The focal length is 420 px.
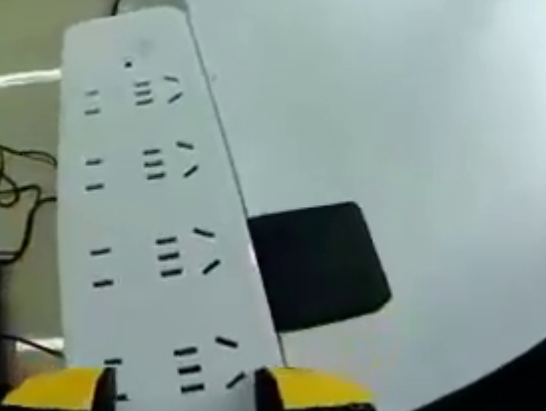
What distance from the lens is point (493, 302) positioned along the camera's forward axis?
18.5 cm

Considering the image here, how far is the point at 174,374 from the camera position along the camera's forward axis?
127 mm

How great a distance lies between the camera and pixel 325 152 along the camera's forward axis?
20.7 cm

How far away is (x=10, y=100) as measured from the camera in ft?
3.51

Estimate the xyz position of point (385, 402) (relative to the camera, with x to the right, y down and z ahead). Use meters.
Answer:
(0.048, 0.077, 0.151)

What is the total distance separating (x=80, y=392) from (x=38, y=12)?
1698 mm

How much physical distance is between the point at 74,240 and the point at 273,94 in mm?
130

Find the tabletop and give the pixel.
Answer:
(469,96)

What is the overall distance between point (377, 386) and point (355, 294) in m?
0.04

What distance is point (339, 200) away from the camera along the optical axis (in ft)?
0.64

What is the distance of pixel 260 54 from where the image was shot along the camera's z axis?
237mm

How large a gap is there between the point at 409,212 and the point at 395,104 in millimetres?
75

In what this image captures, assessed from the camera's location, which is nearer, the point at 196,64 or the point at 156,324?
the point at 156,324

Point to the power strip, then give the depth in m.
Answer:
(162, 232), 0.152 m

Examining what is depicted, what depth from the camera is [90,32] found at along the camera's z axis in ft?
0.67

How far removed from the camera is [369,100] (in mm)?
236

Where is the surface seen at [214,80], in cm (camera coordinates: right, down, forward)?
(-3.0, -6.7, 21.8)

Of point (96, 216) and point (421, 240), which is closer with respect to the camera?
point (96, 216)

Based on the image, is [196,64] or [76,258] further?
[196,64]
